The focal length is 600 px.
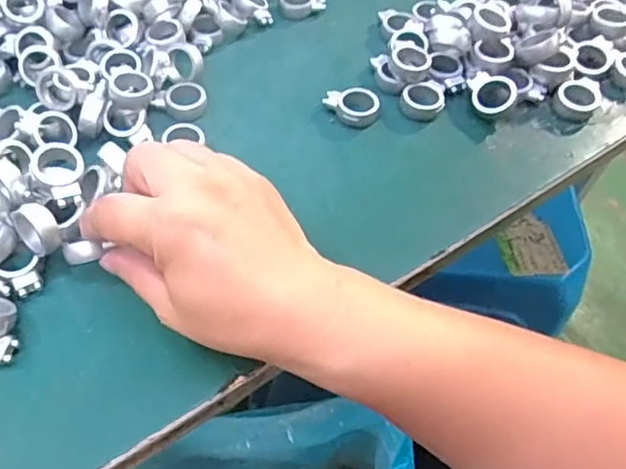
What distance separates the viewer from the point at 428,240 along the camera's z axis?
1.095 ft

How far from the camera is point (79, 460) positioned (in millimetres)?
244

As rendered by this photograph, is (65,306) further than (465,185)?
No

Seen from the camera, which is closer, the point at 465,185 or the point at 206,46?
the point at 465,185

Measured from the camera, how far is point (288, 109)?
0.383 m

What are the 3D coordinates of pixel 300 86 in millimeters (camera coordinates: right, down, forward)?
(-9, -97, 397)

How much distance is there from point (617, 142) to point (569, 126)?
3.0cm

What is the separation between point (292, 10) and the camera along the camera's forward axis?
17.31 inches

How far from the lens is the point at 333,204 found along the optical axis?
0.340 metres

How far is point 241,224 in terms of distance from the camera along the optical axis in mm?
243

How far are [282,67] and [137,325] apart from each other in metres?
0.211

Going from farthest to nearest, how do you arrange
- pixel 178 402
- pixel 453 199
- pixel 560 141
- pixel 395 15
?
pixel 395 15 → pixel 560 141 → pixel 453 199 → pixel 178 402

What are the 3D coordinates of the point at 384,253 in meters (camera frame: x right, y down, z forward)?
(0.037, 0.010, 0.326)

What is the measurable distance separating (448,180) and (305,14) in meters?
0.176

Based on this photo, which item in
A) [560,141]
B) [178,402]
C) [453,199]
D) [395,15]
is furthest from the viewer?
[395,15]

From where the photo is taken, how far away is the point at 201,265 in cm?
23.3

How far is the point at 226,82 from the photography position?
0.393 m

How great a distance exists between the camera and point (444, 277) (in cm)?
62.4

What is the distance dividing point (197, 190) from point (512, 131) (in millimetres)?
229

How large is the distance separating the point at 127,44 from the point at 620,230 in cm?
117.0

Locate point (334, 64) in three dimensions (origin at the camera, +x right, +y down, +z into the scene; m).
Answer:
(0.014, -0.116, 0.415)

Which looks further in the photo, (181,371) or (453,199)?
(453,199)
